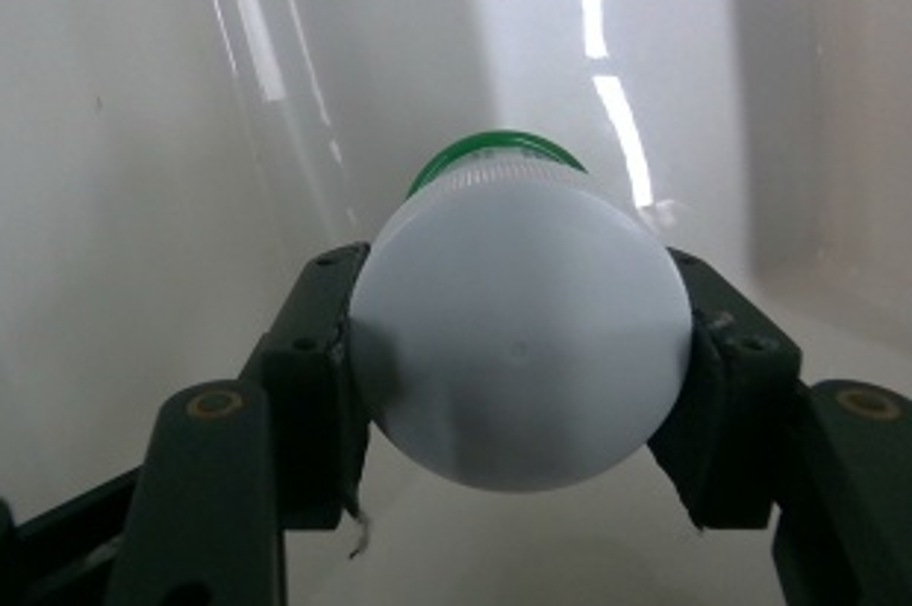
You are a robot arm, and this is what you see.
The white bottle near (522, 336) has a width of 44 mm.
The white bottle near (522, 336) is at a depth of 80 mm.
